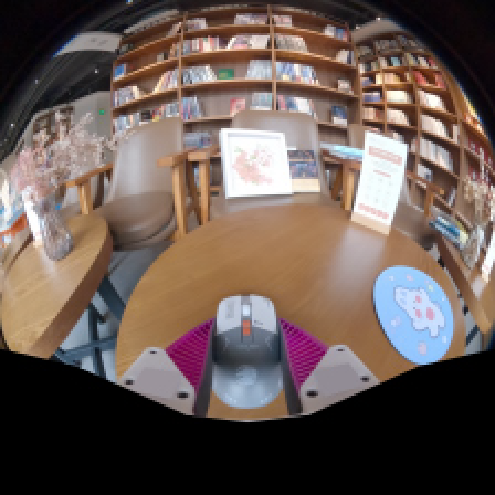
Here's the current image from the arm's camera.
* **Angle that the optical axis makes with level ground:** 36°
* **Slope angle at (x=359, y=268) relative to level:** 0°
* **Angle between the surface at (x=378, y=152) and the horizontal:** 89°
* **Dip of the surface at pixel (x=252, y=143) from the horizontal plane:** 73°
